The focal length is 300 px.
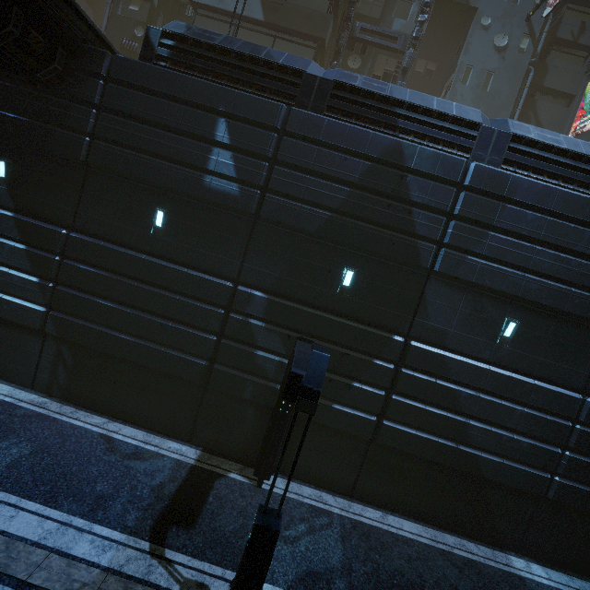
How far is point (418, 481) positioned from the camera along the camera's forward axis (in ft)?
33.3

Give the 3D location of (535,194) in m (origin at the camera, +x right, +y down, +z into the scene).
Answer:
(7.46, -3.11, 9.16)

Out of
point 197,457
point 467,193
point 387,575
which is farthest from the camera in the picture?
point 197,457

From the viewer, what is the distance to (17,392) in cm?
1035

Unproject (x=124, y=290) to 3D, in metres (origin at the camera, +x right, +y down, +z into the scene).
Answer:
(-5.77, -0.14, 10.01)

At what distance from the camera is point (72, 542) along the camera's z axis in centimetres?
633

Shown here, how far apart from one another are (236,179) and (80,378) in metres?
8.90

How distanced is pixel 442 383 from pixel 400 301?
300cm

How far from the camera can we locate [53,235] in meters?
10.0

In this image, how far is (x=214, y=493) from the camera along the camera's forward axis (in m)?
8.71

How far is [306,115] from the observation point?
30.7 feet

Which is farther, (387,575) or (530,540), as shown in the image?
(530,540)

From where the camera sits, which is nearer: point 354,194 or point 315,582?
point 315,582

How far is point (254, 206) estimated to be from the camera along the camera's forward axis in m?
9.66

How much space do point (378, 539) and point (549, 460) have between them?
620 cm

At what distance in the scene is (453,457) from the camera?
387 inches

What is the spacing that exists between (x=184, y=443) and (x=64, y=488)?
3.55m

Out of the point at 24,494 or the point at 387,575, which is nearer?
the point at 24,494

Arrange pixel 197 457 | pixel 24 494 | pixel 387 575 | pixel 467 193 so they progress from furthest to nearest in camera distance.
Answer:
pixel 197 457
pixel 467 193
pixel 387 575
pixel 24 494

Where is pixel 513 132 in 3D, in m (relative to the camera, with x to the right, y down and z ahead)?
(7.11, -5.28, 9.58)

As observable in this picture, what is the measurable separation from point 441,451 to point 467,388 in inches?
89.5

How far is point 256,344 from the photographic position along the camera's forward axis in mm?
9906

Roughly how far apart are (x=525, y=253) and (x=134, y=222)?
12.8 m
